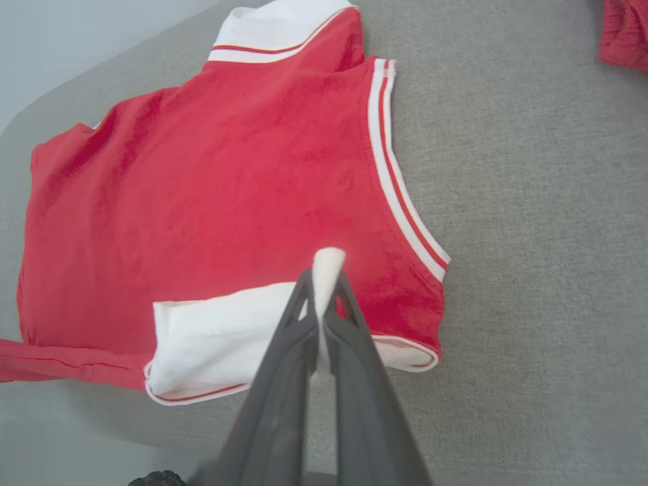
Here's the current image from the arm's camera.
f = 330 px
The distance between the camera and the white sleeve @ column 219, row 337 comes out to 14cm.
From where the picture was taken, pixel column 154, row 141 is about 33cm away.
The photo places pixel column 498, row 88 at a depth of 21cm.
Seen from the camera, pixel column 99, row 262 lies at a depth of 30cm.
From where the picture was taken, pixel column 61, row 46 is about 63cm away.
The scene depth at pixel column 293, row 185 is 25cm.
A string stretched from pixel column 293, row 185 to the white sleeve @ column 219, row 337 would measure 14cm.
